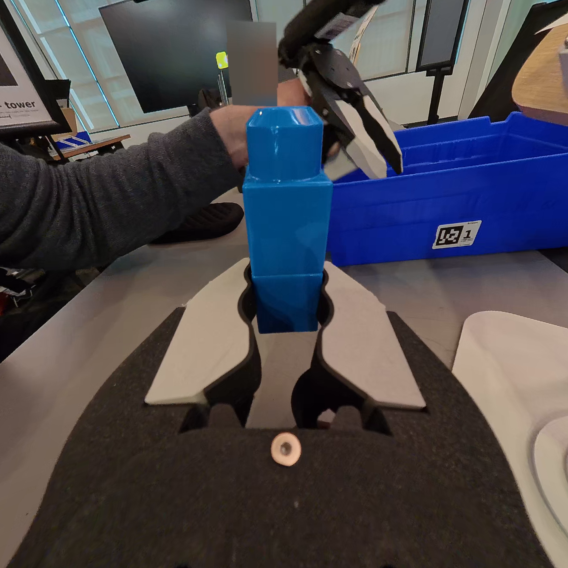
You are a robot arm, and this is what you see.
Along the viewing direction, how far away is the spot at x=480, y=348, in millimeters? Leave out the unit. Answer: 183
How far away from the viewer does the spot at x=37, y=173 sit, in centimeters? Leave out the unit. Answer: 26.6
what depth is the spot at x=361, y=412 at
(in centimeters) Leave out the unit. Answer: 6.3
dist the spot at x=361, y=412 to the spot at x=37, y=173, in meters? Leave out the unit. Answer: 0.389
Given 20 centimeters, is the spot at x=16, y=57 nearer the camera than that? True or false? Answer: False
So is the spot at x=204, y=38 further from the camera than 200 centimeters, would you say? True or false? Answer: True
